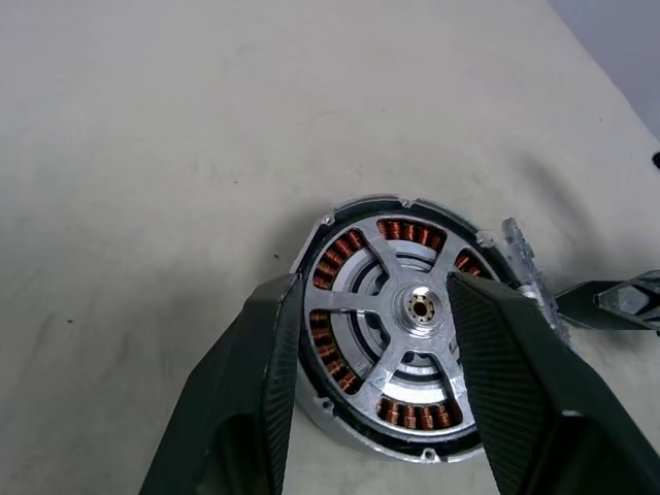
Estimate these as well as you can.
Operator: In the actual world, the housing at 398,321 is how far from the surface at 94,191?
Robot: Looks like 10.9 cm.
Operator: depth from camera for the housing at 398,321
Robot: Approximately 13.5 cm.
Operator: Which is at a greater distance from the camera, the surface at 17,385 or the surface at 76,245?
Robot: Looks like the surface at 76,245.
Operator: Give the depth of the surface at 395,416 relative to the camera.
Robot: Roughly 12.3 cm.
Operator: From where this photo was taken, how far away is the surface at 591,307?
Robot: 19.4 cm.
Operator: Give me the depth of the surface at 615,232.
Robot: About 29.1 cm.
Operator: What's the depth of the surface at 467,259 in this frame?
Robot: It's 16.2 cm away.
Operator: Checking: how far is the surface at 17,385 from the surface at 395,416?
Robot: Estimated: 10.2 cm.
